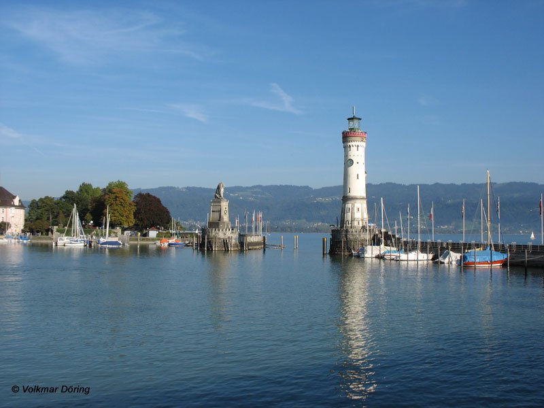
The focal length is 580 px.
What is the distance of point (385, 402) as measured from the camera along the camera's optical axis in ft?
72.0

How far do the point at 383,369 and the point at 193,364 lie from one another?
28.0 feet

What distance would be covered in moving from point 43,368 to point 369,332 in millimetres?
17679

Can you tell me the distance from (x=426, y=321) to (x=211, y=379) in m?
17.4

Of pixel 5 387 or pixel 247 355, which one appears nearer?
pixel 5 387

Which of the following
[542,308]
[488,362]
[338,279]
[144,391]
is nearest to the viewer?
[144,391]

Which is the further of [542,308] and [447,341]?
[542,308]

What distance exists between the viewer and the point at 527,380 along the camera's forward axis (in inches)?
965

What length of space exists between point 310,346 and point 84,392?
38.7 ft

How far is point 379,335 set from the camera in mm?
32781

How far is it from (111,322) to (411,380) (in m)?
19.0

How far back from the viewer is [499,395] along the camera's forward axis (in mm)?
22734

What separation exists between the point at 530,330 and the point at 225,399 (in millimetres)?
20418

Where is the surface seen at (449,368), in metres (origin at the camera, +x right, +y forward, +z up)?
(7.95, 26.08, -7.37)

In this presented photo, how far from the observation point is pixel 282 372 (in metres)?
25.2

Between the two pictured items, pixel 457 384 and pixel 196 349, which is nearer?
pixel 457 384

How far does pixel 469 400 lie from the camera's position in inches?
874

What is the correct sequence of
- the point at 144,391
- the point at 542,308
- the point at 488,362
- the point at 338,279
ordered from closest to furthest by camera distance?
the point at 144,391 < the point at 488,362 < the point at 542,308 < the point at 338,279

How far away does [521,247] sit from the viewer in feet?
261

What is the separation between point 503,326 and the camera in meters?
35.1

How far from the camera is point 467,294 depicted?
4931 centimetres

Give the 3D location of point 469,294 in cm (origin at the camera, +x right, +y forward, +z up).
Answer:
(1655, 4888, -761)

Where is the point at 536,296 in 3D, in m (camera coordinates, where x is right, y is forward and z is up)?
(21.51, 47.50, -7.50)
